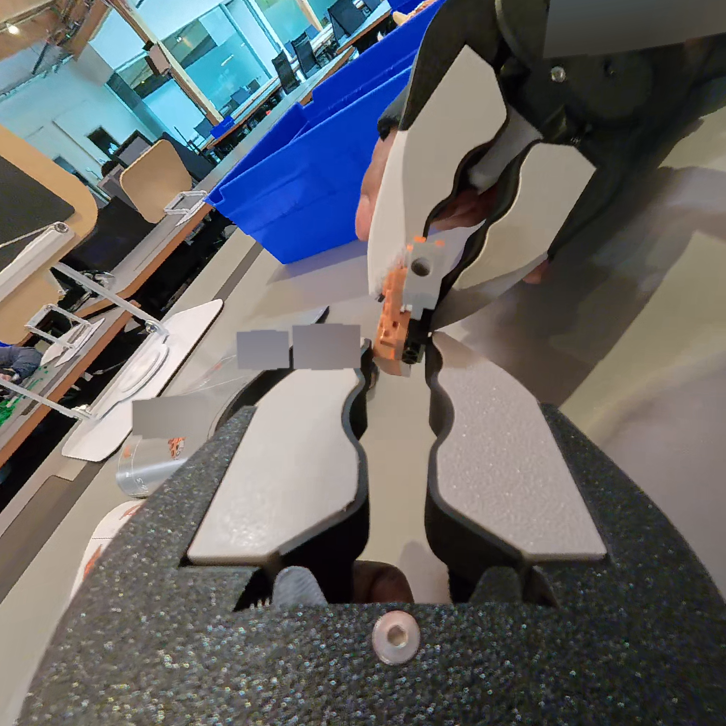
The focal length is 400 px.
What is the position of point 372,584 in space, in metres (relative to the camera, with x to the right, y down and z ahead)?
(0.005, 0.089, 0.157)

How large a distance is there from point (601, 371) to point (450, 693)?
151 millimetres

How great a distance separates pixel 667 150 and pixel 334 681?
29.8 cm

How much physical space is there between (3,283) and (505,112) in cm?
52.2

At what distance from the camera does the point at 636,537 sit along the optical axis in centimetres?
6.1

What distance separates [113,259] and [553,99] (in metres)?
2.62

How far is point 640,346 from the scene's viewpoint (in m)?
0.15

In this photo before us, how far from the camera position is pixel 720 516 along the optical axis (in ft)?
0.35

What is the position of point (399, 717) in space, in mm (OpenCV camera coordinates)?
(4, 39, 43)

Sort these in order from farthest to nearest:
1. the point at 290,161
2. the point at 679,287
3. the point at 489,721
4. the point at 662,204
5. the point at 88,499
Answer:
the point at 88,499 > the point at 290,161 > the point at 662,204 > the point at 679,287 > the point at 489,721

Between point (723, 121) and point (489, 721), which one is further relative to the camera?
point (723, 121)

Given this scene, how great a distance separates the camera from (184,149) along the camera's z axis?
321.7 centimetres

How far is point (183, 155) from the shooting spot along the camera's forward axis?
318.8 cm

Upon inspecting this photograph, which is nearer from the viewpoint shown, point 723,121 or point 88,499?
point 723,121

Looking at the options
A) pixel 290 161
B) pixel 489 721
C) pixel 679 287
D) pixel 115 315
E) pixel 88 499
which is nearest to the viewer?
pixel 489 721

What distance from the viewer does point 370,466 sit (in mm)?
205

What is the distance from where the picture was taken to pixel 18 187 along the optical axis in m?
0.49

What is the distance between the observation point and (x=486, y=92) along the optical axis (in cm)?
13.8

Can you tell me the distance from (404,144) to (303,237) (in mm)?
303

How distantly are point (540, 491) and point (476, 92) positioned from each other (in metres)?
0.14

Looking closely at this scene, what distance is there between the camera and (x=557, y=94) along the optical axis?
0.14 m

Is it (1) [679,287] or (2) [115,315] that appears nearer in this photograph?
(1) [679,287]

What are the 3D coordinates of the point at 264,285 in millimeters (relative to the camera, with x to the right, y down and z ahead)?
(-112, -91, 478)
